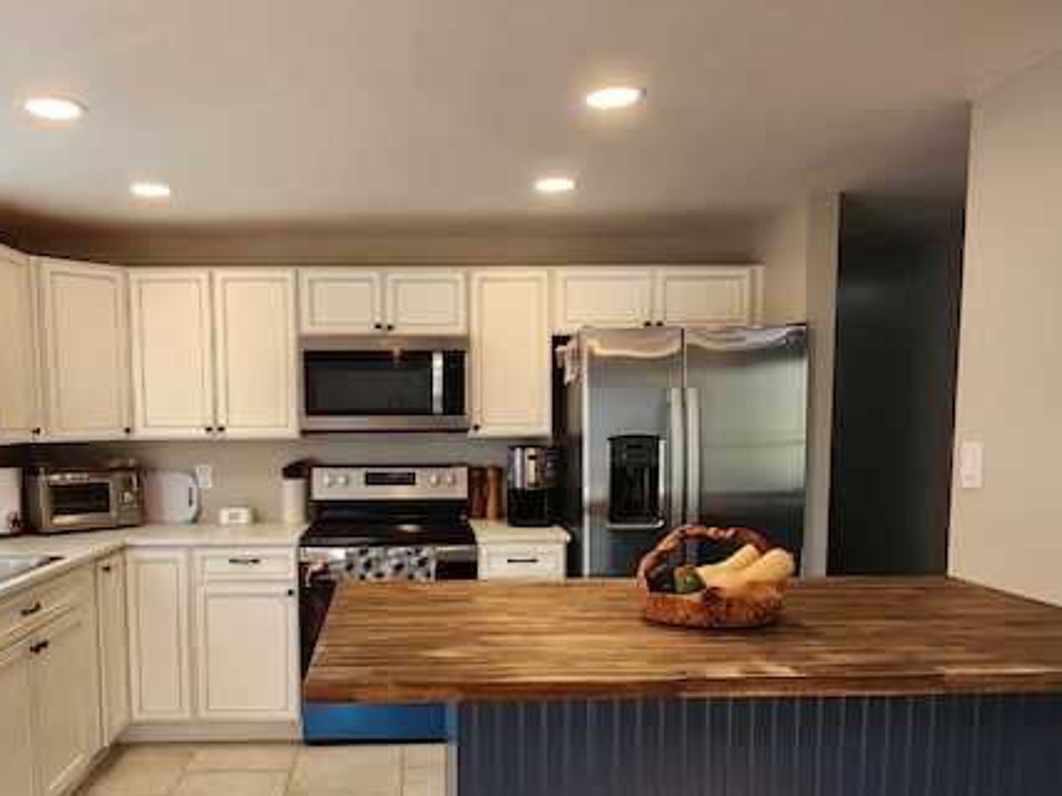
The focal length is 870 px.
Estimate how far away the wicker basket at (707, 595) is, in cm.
190.2
